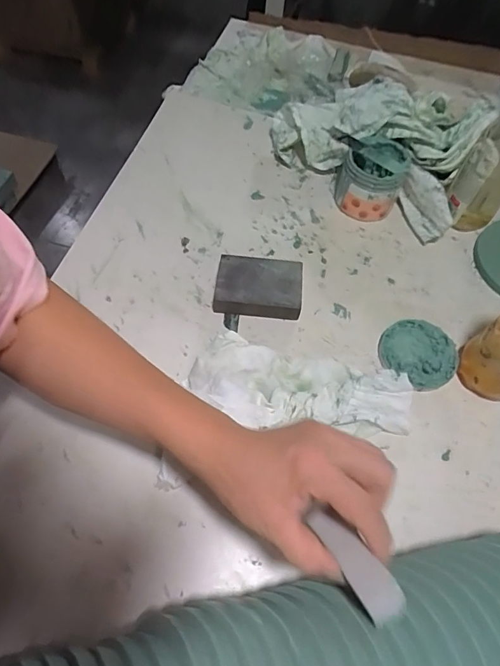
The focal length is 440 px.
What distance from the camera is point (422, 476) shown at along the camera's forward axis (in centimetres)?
43.7

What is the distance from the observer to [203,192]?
24.32 inches

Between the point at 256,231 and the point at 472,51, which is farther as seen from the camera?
the point at 472,51

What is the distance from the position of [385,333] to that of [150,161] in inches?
16.57

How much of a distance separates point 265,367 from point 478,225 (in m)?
0.39

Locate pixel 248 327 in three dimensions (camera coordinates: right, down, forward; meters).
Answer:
(-0.002, -0.007, 0.502)

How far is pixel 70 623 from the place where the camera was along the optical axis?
35.0 cm

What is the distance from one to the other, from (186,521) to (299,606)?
0.14 meters

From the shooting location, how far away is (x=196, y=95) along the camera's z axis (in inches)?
28.27

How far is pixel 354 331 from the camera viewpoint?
507 mm

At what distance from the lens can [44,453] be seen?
418 millimetres

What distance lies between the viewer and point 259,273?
51.1 centimetres

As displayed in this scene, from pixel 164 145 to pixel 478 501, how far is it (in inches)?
24.39

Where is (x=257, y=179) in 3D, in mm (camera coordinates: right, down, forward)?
(10, -220, 626)

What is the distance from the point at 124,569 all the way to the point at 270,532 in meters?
0.17

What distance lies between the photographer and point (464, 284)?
553 mm

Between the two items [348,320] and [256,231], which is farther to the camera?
[256,231]

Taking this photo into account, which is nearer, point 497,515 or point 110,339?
point 110,339

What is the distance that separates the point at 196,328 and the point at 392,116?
13.90 inches

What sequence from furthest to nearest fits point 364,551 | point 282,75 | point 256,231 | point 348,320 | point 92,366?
1. point 282,75
2. point 256,231
3. point 348,320
4. point 92,366
5. point 364,551

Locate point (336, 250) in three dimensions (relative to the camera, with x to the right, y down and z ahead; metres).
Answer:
(0.112, -0.106, 0.567)

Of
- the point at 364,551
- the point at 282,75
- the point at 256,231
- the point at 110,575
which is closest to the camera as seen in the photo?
the point at 364,551

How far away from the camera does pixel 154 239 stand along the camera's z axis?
56.3 cm
